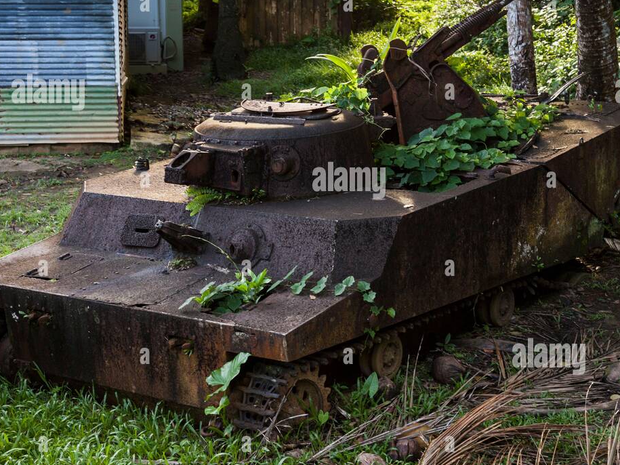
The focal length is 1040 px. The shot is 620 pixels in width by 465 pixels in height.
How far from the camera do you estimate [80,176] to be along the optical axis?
12545 millimetres

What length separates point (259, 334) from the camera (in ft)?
17.9

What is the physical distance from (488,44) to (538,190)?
1067 centimetres

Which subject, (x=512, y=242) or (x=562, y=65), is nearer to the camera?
(x=512, y=242)

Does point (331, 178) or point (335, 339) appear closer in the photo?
point (335, 339)

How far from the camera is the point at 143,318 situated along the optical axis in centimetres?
582

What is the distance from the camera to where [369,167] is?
7049 millimetres

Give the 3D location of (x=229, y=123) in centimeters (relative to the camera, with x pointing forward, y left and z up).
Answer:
(688, 53, 72)

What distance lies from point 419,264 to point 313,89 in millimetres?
1925

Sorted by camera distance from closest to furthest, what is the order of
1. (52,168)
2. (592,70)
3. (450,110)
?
(450,110) < (592,70) < (52,168)

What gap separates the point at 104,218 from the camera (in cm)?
703

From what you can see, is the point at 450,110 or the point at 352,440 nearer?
the point at 352,440

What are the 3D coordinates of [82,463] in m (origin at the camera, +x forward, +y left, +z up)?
(5.22, 1.12, -1.14)

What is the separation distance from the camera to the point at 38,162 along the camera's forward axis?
13.4 metres

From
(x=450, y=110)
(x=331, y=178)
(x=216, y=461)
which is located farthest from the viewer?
(x=450, y=110)

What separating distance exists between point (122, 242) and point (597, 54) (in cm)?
566

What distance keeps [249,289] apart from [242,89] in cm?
1062

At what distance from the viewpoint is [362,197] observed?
22.2ft

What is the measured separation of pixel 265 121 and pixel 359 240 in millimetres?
1171

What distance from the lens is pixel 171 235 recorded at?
20.9 feet

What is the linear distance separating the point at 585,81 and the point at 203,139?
515cm

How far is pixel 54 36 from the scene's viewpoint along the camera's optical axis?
1357 cm

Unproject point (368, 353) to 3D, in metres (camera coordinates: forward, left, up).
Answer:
(6.35, -0.35, -0.73)
